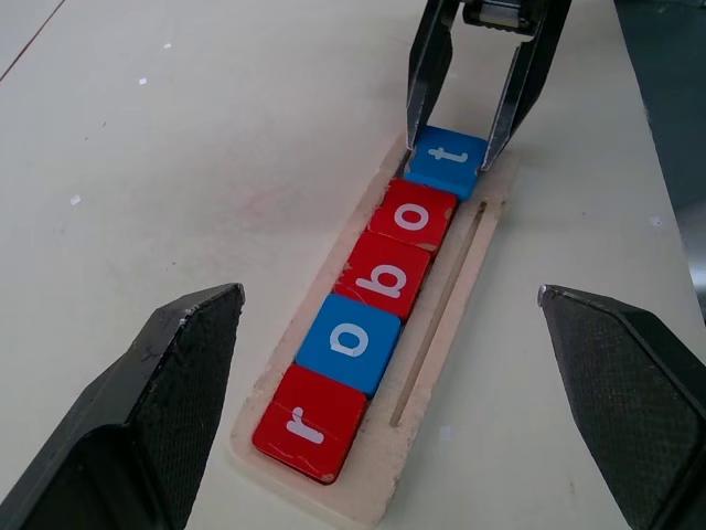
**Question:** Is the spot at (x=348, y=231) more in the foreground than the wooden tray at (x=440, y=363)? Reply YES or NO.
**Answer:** NO

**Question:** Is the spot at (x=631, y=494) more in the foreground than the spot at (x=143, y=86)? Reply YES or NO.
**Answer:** YES

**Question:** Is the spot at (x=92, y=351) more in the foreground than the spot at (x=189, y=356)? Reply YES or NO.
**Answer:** NO

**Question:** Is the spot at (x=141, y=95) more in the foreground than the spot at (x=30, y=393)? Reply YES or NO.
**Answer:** NO

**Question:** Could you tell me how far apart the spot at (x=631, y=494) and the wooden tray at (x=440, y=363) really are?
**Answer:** Roughly 8.9 cm in a straight line.

